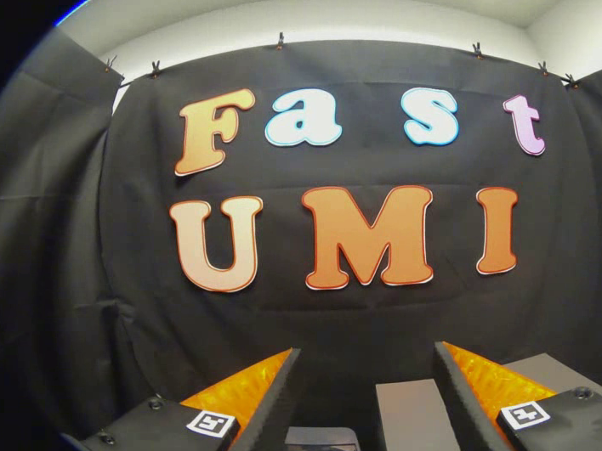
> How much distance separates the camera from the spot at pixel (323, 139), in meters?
~0.740 m
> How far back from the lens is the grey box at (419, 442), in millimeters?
~245 mm
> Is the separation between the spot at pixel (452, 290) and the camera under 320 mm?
No
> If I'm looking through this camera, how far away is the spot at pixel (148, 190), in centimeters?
~84.6 cm
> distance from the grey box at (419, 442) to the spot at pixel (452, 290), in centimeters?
~50.3 cm
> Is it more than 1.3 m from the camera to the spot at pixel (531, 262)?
No
